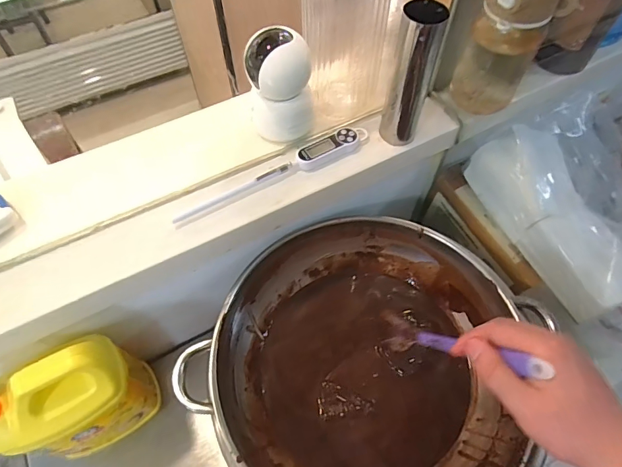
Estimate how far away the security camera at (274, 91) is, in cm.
48.4
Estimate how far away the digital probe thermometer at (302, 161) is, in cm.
48.6
